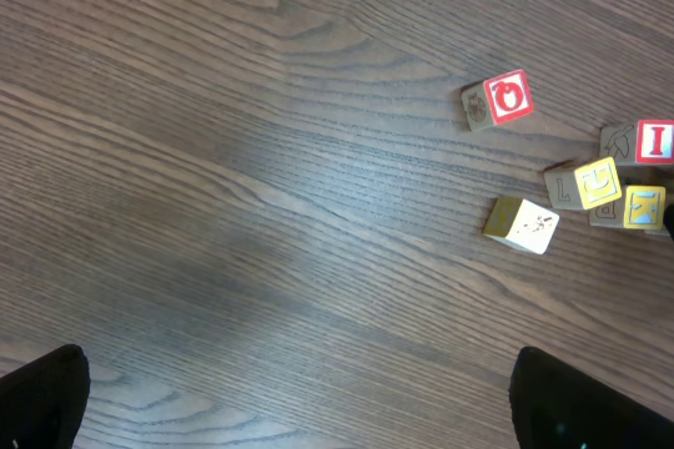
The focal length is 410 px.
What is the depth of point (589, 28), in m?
0.30
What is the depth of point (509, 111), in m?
0.27
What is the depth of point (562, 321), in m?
0.31
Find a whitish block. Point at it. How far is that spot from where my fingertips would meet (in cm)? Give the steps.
Where the fingertips would meet: at (289, 369), depth ≈ 9.5 cm
Whitish block: at (521, 223), depth ≈ 27.2 cm
Ahead = object depth − fingertip depth = 27.2 − 9.5 = 17.7 cm
Right of the fingertips ≈ 15.5 cm
Down from the fingertips ≈ -3.5 cm
Distance = √(ahead² + right² + down²) = √(17.7² + 15.5² + (-3.5)²) = 23.8 cm
